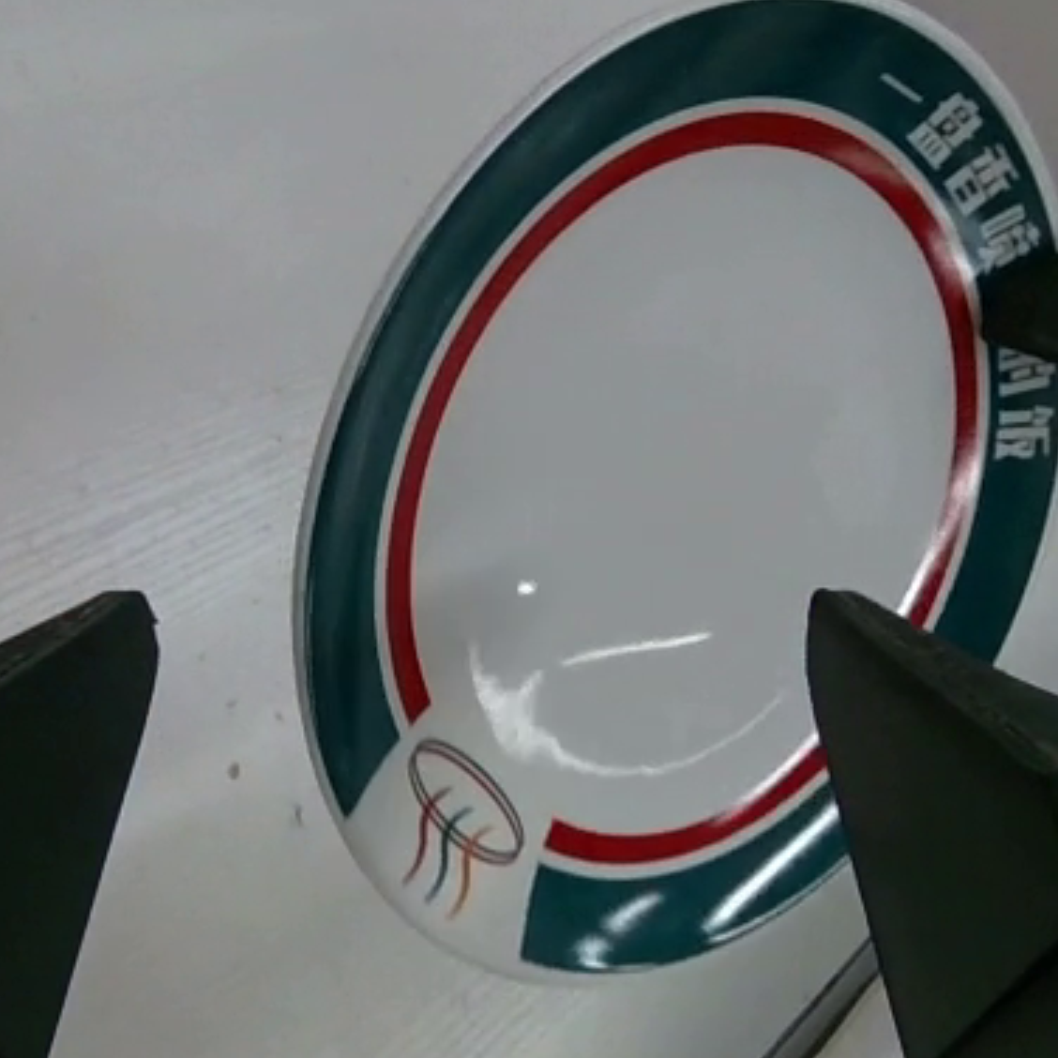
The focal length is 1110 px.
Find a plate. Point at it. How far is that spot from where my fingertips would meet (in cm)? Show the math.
Where the fingertips would meet: pixel (471, 614), depth ≈ 14.9 cm
Plate: pixel (671, 381), depth ≈ 19.2 cm
Ahead = object depth - fingertip depth = 19.2 - 14.9 = 4.3 cm
Right of the fingertips ≈ 3.3 cm
Down from the fingertips ≈ -3.6 cm
Distance = √(ahead² + right² + down²) = √(4.3² + 3.3² + (-3.6)²) = 6.5 cm
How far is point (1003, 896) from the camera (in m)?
0.09
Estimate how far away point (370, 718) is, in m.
0.17
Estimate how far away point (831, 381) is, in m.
0.21
